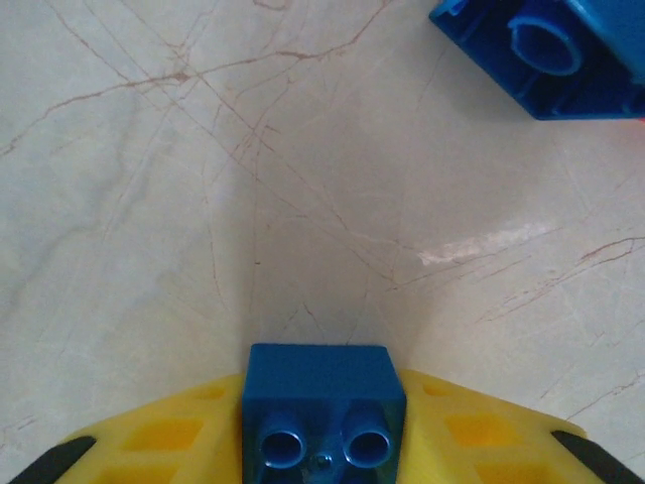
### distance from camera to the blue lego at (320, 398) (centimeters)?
About 7.5 centimetres

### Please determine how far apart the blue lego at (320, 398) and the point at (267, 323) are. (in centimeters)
About 2.2 centimetres

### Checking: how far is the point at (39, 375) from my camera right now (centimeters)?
About 8.9 centimetres

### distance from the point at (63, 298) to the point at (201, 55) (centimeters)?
About 5.8 centimetres

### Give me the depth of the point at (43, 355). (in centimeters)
About 8.7 centimetres

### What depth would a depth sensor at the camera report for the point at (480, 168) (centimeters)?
About 8.3 centimetres

